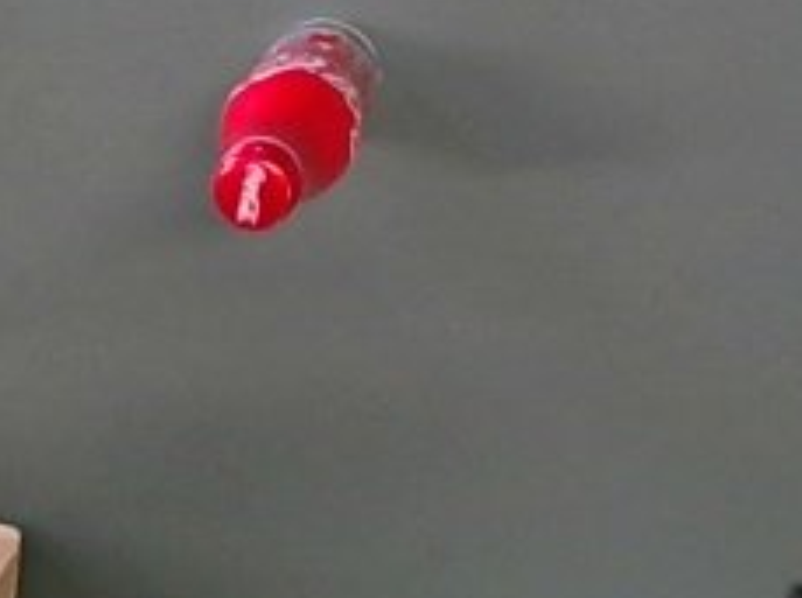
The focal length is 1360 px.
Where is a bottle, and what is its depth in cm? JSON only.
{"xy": [292, 113], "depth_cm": 49.3}
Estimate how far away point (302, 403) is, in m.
0.658
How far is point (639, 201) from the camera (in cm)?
63.3
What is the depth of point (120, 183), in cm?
63.0
